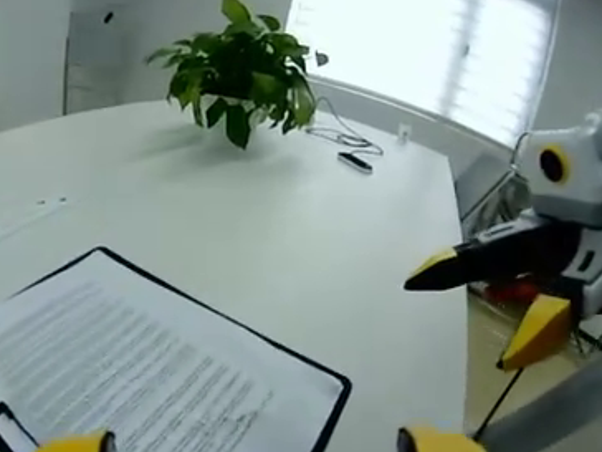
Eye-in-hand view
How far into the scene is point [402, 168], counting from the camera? roughly 113.0 centimetres
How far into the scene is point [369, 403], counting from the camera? roughly 27.3 centimetres
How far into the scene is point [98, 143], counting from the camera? roughly 70.4 centimetres
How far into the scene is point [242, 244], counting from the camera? roughly 45.1 centimetres
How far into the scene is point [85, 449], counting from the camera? roughly 6.9 centimetres
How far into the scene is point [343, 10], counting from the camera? roughly 207.6 centimetres
